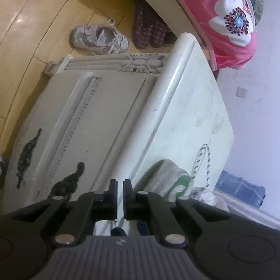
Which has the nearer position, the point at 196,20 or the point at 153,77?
the point at 153,77

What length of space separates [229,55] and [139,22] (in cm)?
45.6

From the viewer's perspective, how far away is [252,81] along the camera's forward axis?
133.2 centimetres

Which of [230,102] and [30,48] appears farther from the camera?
[230,102]

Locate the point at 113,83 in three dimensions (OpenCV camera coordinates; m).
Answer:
(-0.043, -0.092, 0.296)

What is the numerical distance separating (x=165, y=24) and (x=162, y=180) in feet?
3.01

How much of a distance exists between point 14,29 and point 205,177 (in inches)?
28.76

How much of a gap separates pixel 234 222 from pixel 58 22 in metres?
0.76

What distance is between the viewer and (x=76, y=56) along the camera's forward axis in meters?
0.66

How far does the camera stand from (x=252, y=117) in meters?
1.29

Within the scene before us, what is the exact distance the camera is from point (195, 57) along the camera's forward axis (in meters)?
0.23

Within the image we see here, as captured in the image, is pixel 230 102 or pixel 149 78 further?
pixel 230 102

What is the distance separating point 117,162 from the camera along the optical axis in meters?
0.22

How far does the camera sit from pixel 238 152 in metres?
1.30

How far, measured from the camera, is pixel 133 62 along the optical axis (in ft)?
0.97

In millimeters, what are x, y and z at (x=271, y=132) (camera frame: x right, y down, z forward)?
(1001, -56, 1172)

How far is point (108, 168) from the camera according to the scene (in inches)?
8.97
